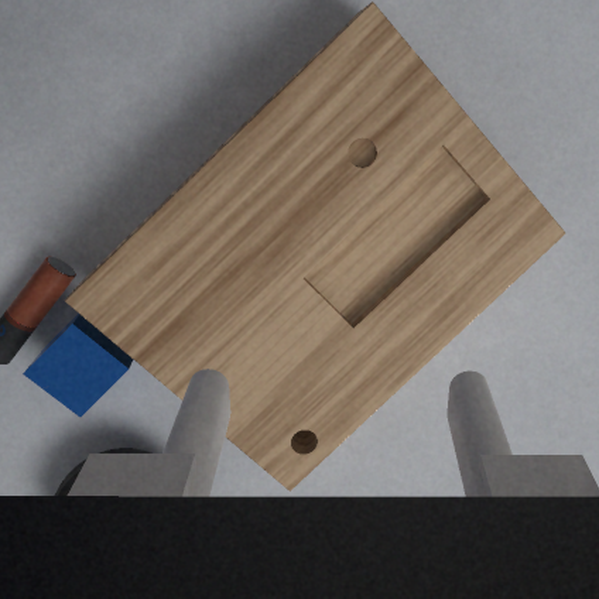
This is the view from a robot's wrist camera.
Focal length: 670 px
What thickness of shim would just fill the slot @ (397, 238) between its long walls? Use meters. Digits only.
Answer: 0.031
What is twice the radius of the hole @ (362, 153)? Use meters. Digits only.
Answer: 0.012
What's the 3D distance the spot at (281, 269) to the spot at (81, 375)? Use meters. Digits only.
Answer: 0.095
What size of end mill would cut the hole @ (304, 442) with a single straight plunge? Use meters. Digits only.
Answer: 0.012
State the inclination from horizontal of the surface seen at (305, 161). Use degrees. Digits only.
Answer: 0
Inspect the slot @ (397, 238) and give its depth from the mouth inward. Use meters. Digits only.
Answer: 0.006
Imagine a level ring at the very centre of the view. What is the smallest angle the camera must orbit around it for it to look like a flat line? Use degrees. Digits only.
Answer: 73
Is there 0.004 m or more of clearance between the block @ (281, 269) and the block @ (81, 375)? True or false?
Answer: true
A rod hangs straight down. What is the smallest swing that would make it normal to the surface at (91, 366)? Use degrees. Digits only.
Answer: 0
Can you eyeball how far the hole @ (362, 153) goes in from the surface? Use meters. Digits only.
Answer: 0.004
